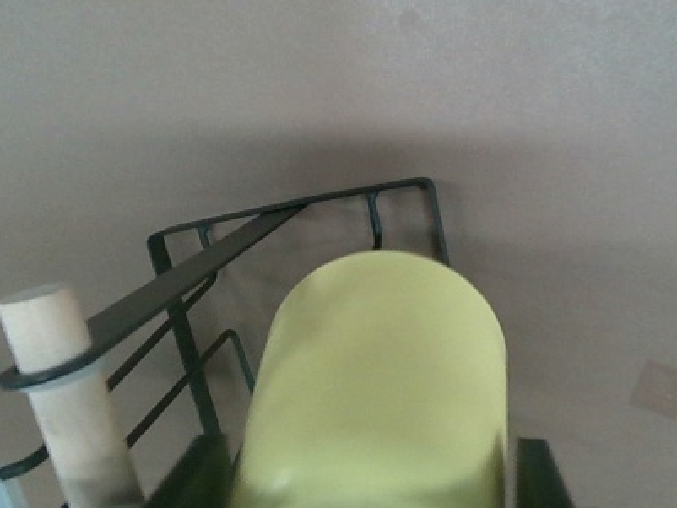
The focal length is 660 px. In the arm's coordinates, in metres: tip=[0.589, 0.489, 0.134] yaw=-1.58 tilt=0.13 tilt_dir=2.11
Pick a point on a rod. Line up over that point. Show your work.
Rod: at (85, 436)
Spot straight below the gripper: (376, 466)
Offset right in the image ≈ -0.052 m
Offset up in the image ≈ 0.026 m
Image right, in the arm's axes = (cos(yaw), sin(yaw)) = (cos(-1.58), sin(-1.58)) = (-0.009, -1.000)
Image up, in the arm's axes = (-sin(yaw), cos(yaw)) = (1.000, -0.009)
Move = offset right * image right + offset up * image up = -0.052 * (-0.009, -1.000) + 0.026 * (1.000, -0.009) = (0.026, 0.052) m
New position = tip + move = (0.589, 0.489) + (0.026, 0.052) = (0.615, 0.541) m
Distance to move = sqrt(0.026^2 + 0.052^2) = 0.058 m
Lined up before the move (within 0.02 m)? 0.058 >= 0.02, so no
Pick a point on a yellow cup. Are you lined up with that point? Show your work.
Yellow cup: at (372, 378)
Spot straight below the gripper: (376, 466)
Offset right in the image ≈ 0.001 m
Offset up in the image ≈ 0.026 m
Image right, in the arm's axes = (cos(yaw), sin(yaw)) = (cos(-1.58), sin(-1.58)) = (-0.009, -1.000)
Image up, in the arm's axes = (-sin(yaw), cos(yaw)) = (1.000, -0.009)
Move = offset right * image right + offset up * image up = 0.001 * (-0.009, -1.000) + 0.026 * (1.000, -0.009) = (0.026, -0.001) m
New position = tip + move = (0.589, 0.489) + (0.026, -0.001) = (0.615, 0.488) m
Distance to move = sqrt(0.026^2 + (-0.001)^2) = 0.026 m
Lined up (within 0.02 m)? 0.026 >= 0.02, so no
